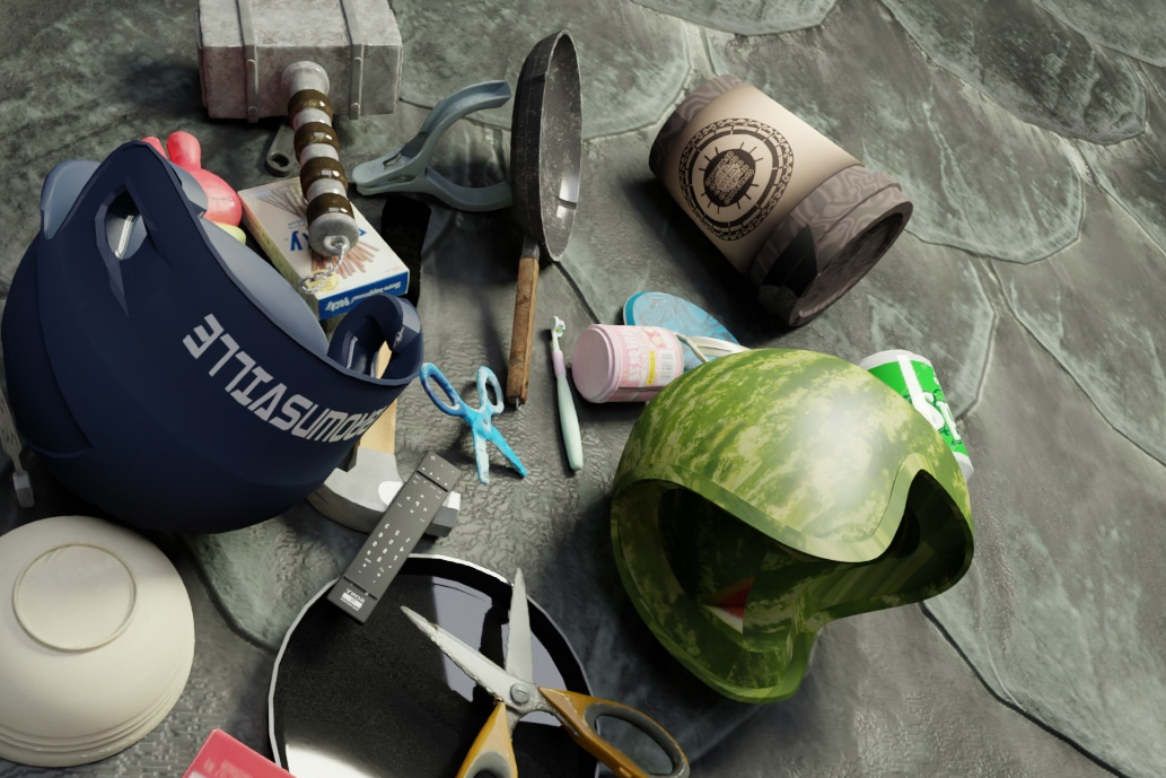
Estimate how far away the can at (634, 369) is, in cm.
90.3
